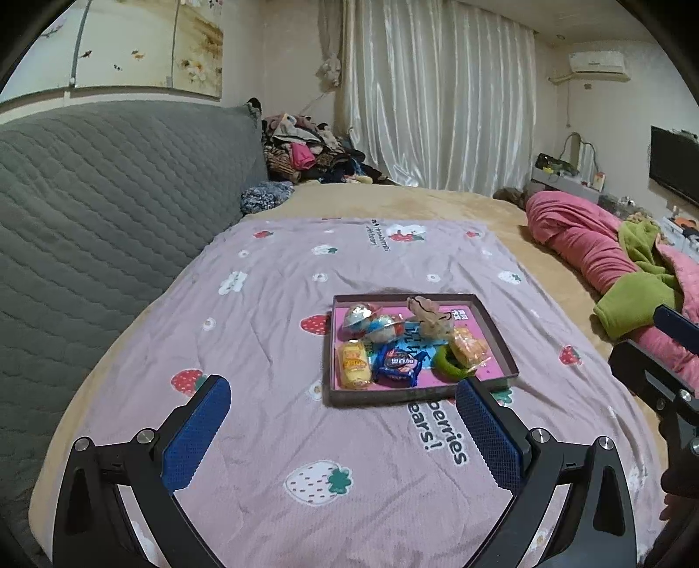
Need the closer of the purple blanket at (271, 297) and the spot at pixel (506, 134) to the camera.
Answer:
purple blanket at (271, 297)
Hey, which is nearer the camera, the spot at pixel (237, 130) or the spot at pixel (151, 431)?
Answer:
spot at pixel (151, 431)
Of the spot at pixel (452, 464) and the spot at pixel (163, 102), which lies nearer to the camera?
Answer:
spot at pixel (452, 464)
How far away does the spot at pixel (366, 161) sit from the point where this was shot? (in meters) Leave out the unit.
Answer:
2.325
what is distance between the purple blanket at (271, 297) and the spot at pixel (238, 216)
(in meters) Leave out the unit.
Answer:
0.784
